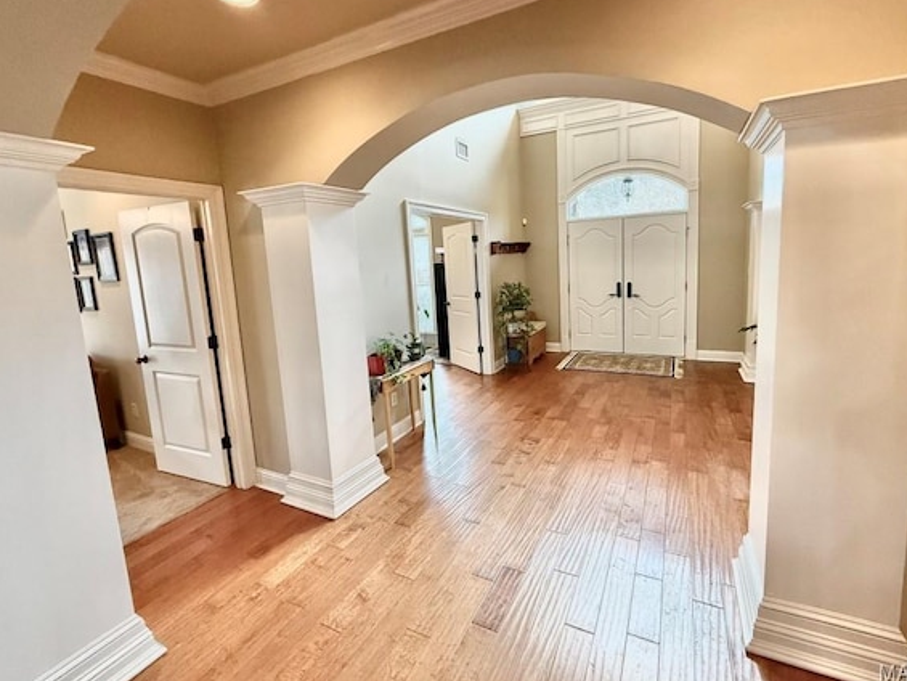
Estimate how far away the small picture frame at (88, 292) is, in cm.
347.9
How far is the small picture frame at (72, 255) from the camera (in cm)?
343.9
